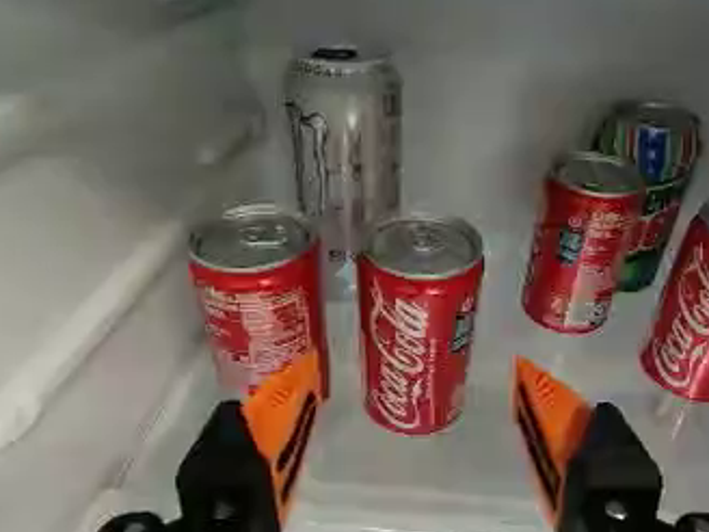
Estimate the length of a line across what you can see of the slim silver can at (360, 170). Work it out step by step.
Real span ≈ 5.9 cm
Endpoints: (295, 170), (398, 170)
Span in pixels = 398 - 295 = 103 px
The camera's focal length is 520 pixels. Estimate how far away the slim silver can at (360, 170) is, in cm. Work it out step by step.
Distance from the camera = focal length · real span / span in pixels = 520 · 5.9 / 103 = 29.8 cm
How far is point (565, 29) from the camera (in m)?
0.324
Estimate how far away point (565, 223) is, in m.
0.293
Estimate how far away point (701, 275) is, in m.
0.256
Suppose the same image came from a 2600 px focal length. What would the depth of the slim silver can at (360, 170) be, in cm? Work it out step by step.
Distance from the camera = focal length · real span / span in pixels = 2600 · 5.9 / 103 = 148.9 cm
